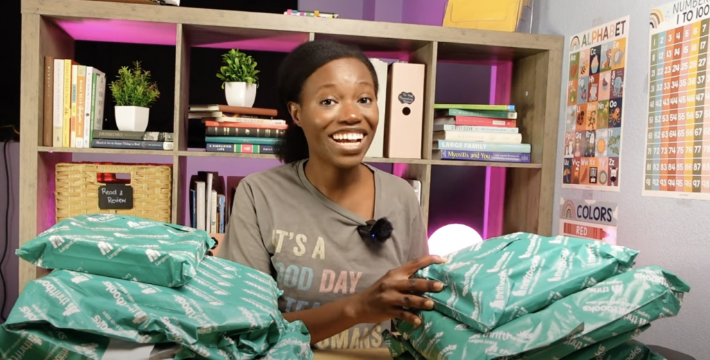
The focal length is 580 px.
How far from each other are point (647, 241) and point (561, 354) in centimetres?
113

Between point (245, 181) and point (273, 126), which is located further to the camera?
point (273, 126)

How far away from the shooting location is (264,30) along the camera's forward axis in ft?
6.64

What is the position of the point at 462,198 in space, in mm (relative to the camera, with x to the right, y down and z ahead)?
(498, 85, 2688)

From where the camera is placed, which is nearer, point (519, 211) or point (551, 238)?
point (551, 238)

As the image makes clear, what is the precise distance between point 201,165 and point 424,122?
1511mm

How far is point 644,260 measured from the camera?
162cm

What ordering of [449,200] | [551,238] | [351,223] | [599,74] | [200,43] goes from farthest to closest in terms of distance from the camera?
[449,200]
[200,43]
[599,74]
[351,223]
[551,238]

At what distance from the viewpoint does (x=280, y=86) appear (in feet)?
4.55

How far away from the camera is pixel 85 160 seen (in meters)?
3.05

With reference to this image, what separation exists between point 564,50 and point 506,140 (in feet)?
1.28

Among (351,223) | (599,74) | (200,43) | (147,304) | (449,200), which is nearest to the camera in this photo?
(147,304)

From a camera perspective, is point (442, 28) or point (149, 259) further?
point (442, 28)

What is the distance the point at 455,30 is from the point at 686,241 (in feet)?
3.54

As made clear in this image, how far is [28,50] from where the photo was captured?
1.91m

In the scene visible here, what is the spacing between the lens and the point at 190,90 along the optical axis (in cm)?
299

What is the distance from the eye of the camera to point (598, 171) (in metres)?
1.84

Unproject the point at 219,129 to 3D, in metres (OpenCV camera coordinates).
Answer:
(-0.48, -0.18, 2.04)

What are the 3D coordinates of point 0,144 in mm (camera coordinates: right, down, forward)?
(-1883, -190, 3068)

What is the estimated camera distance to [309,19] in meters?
2.03

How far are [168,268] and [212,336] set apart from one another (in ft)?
0.30

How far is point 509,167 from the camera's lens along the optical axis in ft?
7.93

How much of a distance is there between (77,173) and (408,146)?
3.81 feet
